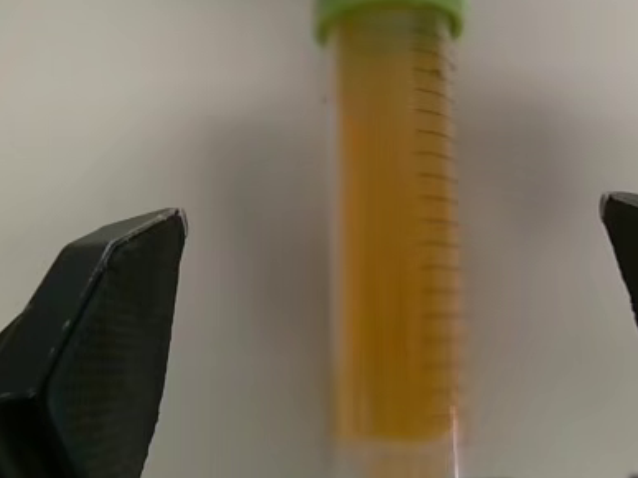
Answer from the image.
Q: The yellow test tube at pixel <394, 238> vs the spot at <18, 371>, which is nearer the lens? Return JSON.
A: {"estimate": "spot at <18, 371>"}
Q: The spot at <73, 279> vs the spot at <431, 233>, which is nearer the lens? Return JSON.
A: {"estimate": "spot at <73, 279>"}
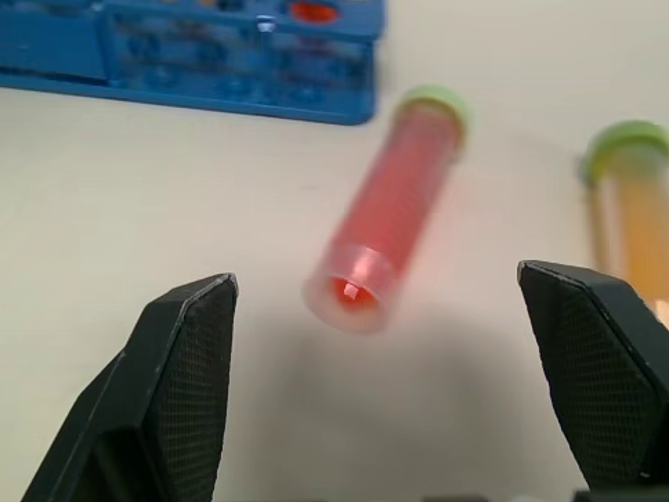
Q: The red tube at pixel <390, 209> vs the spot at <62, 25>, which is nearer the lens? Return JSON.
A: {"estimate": "red tube at pixel <390, 209>"}
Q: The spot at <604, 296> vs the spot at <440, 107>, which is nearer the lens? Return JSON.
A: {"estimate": "spot at <604, 296>"}
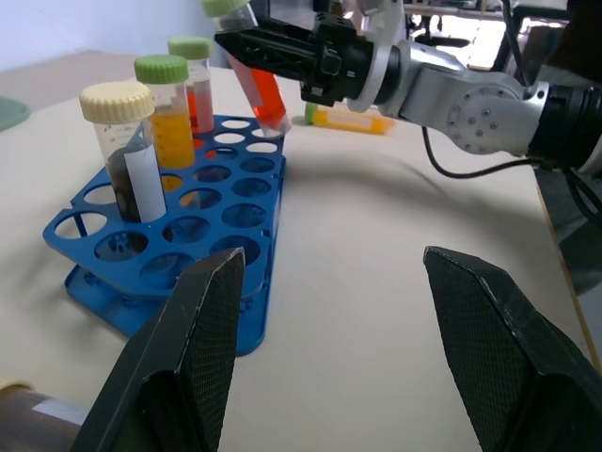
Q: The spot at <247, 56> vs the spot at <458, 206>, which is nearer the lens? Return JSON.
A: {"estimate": "spot at <247, 56>"}
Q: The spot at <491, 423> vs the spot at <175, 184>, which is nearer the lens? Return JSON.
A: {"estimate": "spot at <491, 423>"}
